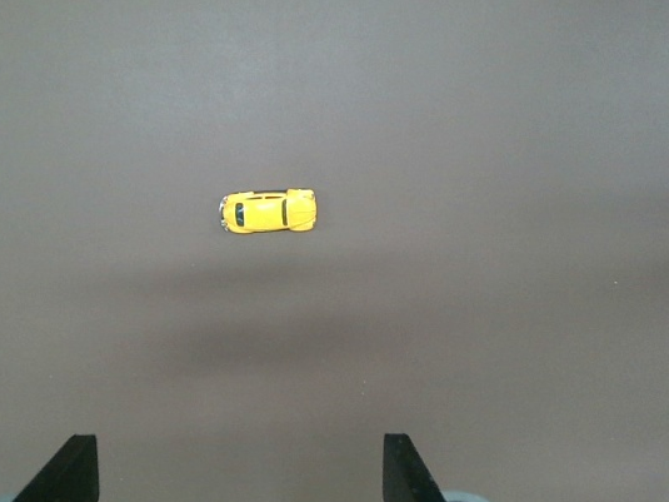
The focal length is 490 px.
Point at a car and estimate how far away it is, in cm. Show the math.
Location: (250, 212)
Opposite edges: (220, 213), (316, 208)
Size in the image = √((316 − 220)² + (213 − 208)²) = 96 px
Real size ≈ 10.7 cm
Depth = focal length × real size ÷ size in the image = 490 × 10.7 ÷ 96 = 54.6 cm
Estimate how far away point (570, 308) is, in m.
0.602
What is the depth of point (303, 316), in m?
0.590
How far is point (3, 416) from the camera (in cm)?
60.3
